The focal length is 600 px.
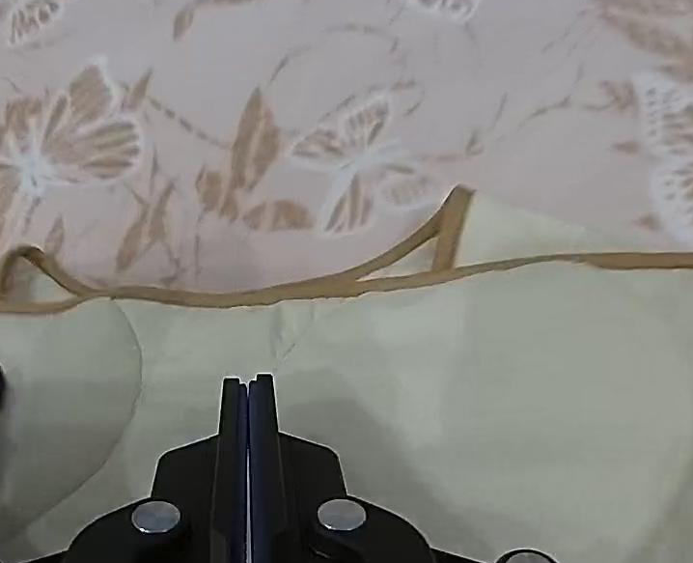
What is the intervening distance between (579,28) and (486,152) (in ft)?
0.319

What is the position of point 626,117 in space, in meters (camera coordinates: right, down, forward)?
(0.125, -0.069, 0.235)

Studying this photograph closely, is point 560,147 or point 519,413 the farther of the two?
point 560,147

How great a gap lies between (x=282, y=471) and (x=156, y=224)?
7.19 inches

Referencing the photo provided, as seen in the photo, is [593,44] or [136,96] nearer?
[593,44]

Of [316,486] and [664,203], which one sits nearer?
[316,486]

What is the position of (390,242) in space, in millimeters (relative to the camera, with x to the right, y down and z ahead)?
(17, -14, 226)

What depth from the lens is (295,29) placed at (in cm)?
29.6

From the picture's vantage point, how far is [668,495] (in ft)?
0.396

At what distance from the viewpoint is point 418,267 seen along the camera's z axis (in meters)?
0.194

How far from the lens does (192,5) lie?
0.325 meters

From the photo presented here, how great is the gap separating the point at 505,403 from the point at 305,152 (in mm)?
155

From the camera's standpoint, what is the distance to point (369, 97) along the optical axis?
0.865 ft

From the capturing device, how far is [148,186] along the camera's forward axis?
260 mm

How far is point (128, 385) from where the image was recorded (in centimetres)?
15.8

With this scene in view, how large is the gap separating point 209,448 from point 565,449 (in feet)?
0.264

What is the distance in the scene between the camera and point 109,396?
0.510 ft

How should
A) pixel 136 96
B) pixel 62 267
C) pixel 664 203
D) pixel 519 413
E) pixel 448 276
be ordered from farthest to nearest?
pixel 136 96 → pixel 62 267 → pixel 664 203 → pixel 448 276 → pixel 519 413

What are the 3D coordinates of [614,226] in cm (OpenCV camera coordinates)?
(10.3, -1.9, 21.1)

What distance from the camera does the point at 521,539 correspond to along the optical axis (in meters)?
0.118

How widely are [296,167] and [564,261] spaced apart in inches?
5.14

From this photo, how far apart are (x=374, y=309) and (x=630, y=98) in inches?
6.72

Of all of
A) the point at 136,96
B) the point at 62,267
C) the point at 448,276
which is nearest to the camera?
the point at 448,276
